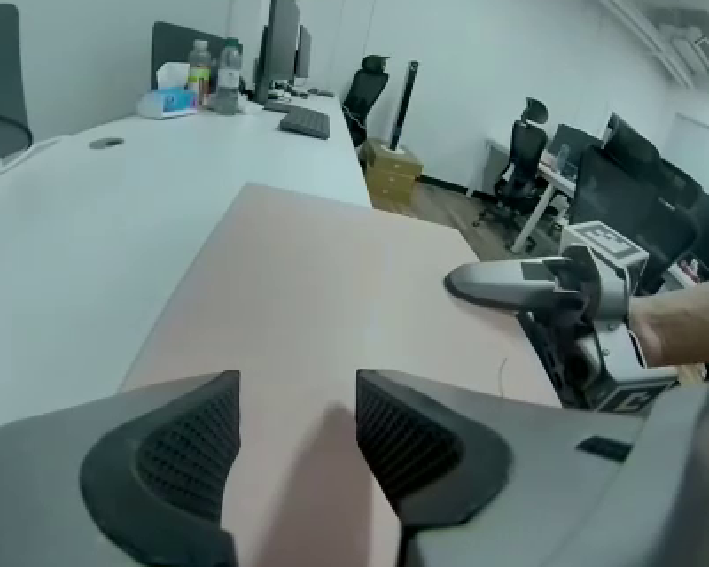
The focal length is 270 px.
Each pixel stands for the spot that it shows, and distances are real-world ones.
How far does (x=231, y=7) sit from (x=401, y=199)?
2.068 m

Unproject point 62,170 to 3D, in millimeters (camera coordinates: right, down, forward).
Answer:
(-403, -145, 216)

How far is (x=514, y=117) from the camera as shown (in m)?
2.506

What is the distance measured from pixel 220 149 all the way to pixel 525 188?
2419mm

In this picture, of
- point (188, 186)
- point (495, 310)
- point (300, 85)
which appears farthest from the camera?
point (300, 85)

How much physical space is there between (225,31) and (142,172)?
171.2cm

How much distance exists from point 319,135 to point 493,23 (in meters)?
2.928

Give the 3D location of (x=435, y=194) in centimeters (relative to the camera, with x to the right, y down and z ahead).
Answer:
(90.2, -94.9, 282.3)

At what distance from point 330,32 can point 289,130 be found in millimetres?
2286

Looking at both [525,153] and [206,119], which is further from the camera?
[525,153]

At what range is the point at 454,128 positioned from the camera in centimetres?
256.3

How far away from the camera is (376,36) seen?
1.913 m

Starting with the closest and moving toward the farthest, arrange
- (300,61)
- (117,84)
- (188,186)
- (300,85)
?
(188,186) → (117,84) → (300,61) → (300,85)

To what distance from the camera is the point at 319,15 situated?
1.722 metres

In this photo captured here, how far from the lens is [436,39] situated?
1.964m

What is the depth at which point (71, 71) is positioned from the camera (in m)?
0.333

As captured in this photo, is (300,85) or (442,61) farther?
(442,61)

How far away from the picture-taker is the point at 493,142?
8.448 feet

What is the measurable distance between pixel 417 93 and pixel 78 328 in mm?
3032

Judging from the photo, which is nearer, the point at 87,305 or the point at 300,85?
the point at 87,305

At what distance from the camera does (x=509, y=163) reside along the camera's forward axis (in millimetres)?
2109

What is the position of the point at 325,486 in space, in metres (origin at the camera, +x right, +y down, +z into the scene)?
(-0.010, 0.095, 0.113)

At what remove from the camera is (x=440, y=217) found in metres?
2.382
